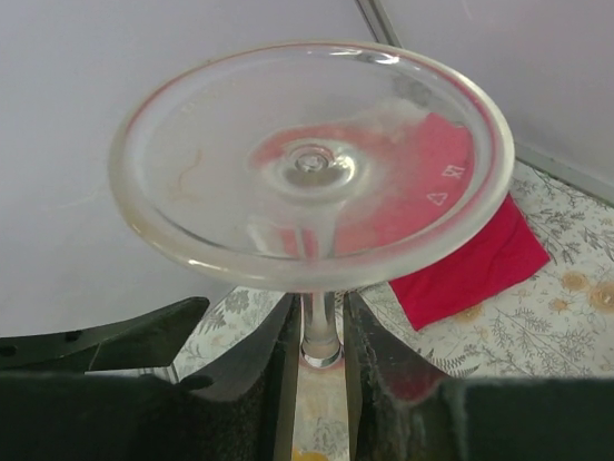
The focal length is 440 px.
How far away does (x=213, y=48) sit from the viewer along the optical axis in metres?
0.690

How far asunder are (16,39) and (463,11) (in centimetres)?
58.6

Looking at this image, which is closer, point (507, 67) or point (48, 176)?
point (507, 67)

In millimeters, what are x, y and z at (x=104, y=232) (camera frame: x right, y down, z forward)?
(-350, 3, 764)

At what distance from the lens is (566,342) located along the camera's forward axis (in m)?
0.511

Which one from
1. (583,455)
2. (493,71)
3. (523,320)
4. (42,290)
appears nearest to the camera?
(583,455)

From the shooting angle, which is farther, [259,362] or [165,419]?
[259,362]

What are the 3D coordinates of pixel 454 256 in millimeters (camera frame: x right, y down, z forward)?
(206, 37, 601)

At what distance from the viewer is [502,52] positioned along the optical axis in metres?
0.574

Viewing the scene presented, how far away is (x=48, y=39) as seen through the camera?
59.4cm

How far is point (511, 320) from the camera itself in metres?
0.561

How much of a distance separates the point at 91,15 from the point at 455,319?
650 millimetres

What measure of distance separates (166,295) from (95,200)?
0.821 feet

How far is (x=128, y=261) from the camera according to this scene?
81.2 cm

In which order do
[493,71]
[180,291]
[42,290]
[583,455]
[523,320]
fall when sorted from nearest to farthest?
[583,455], [523,320], [493,71], [42,290], [180,291]

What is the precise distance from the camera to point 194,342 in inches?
34.13

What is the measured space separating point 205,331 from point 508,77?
69.2cm

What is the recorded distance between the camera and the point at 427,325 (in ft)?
2.034

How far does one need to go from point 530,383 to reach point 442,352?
0.602 m

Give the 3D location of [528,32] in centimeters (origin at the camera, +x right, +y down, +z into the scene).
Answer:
(26.2, -23.3, 50.5)

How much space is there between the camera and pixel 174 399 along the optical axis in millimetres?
33

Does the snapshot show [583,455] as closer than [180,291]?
Yes

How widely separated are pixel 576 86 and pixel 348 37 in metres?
0.404
